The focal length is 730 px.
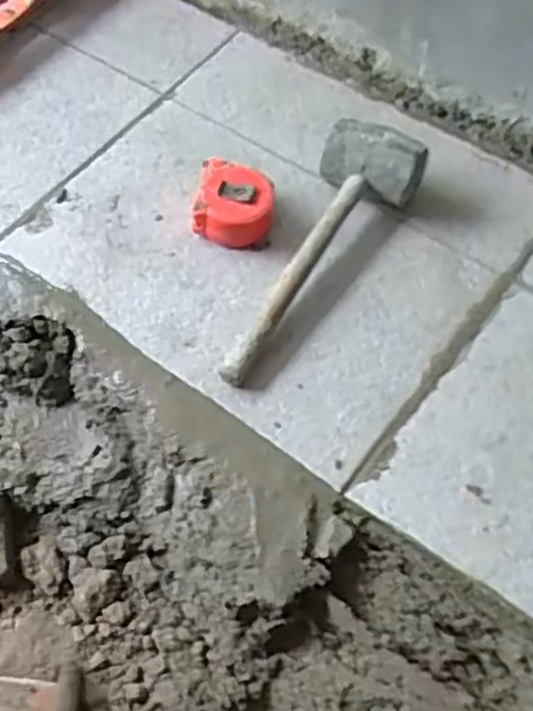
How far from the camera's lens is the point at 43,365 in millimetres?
643

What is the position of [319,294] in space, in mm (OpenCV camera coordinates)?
(44, -52, 687)

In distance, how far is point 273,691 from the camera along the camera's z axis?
1.806 ft

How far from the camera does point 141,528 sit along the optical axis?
23.52 inches

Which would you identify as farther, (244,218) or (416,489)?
(244,218)

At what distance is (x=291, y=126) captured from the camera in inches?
31.81

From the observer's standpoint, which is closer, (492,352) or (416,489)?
(416,489)

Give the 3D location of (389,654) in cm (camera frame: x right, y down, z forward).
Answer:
(9.0, 22.8, 55.6)

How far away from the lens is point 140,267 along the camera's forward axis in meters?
0.697

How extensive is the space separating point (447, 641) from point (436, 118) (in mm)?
536

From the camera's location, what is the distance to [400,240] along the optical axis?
735 mm

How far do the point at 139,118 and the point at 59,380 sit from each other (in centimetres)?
32.4

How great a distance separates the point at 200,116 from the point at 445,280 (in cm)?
31.8

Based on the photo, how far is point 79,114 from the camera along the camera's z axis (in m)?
0.807

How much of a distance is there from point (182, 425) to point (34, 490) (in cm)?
14.5

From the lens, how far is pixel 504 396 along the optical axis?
65.0 cm

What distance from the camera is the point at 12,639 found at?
0.570 metres

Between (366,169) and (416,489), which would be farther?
(366,169)

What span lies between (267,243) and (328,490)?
254 mm

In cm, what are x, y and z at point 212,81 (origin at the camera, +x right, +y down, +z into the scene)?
(-6.6, -30.1, 84.4)

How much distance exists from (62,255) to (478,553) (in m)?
0.454
